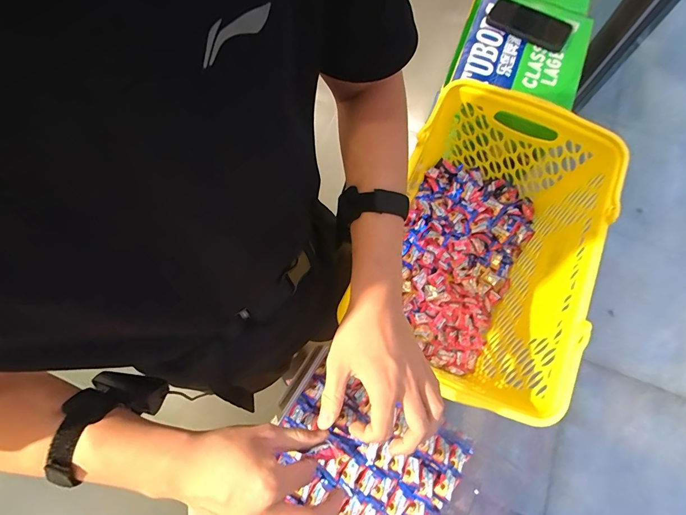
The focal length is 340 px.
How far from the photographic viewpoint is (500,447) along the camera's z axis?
1.306 metres

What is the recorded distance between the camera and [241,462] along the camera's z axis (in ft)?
0.940

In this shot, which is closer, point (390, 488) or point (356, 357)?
point (356, 357)

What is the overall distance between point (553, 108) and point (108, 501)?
190.4 centimetres

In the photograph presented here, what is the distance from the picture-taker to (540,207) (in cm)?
69.6

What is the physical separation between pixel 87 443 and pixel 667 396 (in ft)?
5.821

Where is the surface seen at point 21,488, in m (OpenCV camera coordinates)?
(-1.231, 0.885, 1.309)

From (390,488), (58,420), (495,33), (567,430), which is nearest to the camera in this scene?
(58,420)

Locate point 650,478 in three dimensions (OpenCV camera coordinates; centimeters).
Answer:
(106.8, 76.5, 118.7)

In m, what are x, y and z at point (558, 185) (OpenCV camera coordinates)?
(0.407, -0.135, 0.647)

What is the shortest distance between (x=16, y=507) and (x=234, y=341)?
166.9 centimetres

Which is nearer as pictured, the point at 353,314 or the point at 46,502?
the point at 353,314

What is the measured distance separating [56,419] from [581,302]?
1.987 feet

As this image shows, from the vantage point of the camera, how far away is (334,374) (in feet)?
1.055

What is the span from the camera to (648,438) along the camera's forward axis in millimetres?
1225

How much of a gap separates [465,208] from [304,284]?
16.34 inches

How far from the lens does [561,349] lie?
0.468m

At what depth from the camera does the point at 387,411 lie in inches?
11.94

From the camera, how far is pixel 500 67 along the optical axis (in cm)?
63.6

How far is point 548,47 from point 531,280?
439mm

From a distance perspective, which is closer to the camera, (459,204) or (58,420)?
(58,420)

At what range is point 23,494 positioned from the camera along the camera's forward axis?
130.5 cm

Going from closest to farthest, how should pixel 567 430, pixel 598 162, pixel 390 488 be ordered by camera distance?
pixel 390 488 < pixel 598 162 < pixel 567 430
